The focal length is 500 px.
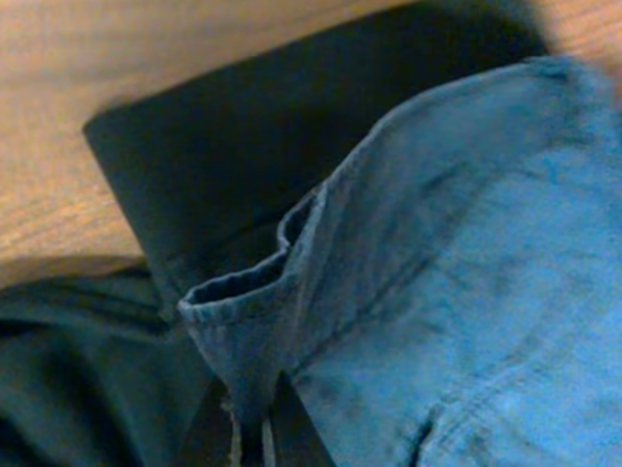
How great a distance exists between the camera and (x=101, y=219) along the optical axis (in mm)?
181

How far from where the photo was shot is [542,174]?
0.240 m

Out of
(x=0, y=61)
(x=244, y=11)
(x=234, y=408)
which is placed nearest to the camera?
(x=234, y=408)

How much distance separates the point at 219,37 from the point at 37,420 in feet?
0.521

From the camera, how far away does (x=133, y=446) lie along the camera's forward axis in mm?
169

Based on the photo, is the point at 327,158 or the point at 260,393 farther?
the point at 327,158

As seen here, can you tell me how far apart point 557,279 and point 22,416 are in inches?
8.84

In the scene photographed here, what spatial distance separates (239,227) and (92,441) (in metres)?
0.093

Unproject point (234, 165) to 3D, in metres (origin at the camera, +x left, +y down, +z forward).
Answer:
(0.031, -0.027, 0.194)

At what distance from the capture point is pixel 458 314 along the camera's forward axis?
221 mm

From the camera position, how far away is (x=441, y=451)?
8.35 inches

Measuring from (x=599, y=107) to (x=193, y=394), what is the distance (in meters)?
0.221

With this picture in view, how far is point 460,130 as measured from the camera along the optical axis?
0.736 ft

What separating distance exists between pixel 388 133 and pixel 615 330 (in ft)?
0.455

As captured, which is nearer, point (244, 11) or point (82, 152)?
point (82, 152)

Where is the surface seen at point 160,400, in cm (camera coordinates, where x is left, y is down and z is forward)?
(5.5, 6.1, 17.4)

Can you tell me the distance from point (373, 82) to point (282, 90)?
4.1 cm

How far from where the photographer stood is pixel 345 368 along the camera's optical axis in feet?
0.670

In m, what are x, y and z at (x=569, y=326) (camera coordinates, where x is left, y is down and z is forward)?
(-0.113, 0.041, 0.234)

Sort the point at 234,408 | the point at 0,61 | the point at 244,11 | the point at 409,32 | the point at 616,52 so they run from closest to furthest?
1. the point at 234,408
2. the point at 0,61
3. the point at 244,11
4. the point at 409,32
5. the point at 616,52

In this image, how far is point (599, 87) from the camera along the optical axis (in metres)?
0.246

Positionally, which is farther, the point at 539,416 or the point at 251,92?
the point at 539,416

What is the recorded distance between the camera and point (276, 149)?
0.199 m
